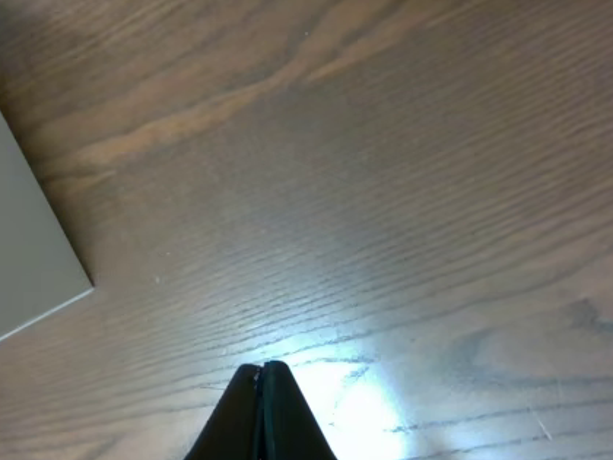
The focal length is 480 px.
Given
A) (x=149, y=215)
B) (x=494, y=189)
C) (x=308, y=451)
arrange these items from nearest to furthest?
(x=308, y=451) < (x=494, y=189) < (x=149, y=215)

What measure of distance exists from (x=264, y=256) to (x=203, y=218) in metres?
0.048

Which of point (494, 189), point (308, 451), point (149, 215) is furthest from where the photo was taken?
point (149, 215)

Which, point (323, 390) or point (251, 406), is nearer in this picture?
point (251, 406)

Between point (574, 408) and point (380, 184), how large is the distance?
0.179 metres

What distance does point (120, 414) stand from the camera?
34.0 centimetres

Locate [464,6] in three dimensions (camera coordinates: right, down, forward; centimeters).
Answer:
(8.8, -12.5, 27.3)

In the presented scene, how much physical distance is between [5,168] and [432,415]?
1.049 ft

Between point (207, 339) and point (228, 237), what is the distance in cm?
7.4

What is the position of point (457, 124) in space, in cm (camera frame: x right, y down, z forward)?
(8.7, -6.1, 28.3)

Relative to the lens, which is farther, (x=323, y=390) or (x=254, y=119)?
(x=323, y=390)

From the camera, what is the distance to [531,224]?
0.288 metres

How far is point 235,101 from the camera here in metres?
0.295

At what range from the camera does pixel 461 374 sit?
30.6cm

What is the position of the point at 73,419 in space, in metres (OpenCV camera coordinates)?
(-0.178, 0.146, 0.346)

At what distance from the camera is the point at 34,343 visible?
34.0cm

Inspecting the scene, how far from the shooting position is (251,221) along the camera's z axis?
0.306m

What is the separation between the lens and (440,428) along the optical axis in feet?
1.028

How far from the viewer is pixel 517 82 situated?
276 millimetres

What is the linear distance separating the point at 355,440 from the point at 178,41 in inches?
11.24

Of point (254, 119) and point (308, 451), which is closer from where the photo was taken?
point (308, 451)

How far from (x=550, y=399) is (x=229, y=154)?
249 mm

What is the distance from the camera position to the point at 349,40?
0.926 ft
